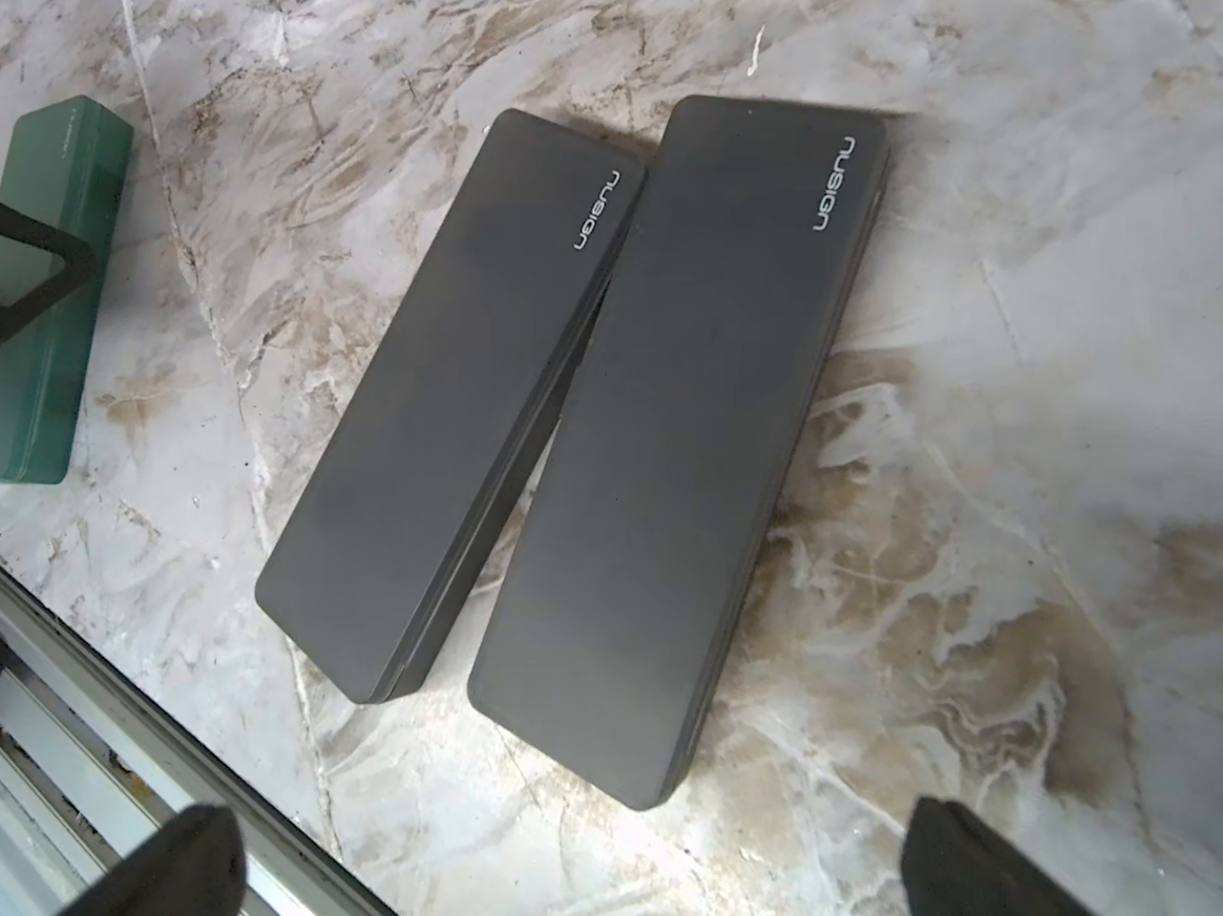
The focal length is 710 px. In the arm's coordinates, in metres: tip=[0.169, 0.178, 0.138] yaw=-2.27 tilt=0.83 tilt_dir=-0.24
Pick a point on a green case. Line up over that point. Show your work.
Green case: at (15, 407)
Where the gripper would land: (768, 734)
Error right in the image ≈ -0.355 m
Error up in the image ≈ 0.124 m
Image right, in the arm's axes = (cos(yaw), sin(yaw)) = (cos(-2.27), sin(-2.27)) = (-0.644, -0.765)
Image up, in the arm's axes = (-sin(yaw), cos(yaw)) = (0.765, -0.644)
Move = error right × image right + error up × image up = -0.355 × (-0.644, -0.765) + 0.124 × (0.765, -0.644) = (0.323, 0.192) m
New position = tip + move = (0.169, 0.178) + (0.323, 0.192) = (0.492, 0.370) m
Distance to move = √(0.323² + 0.192²) = 0.376 m
Lined up to begin with (within 0.02 m)? 0.376 ≥ 0.02, so no
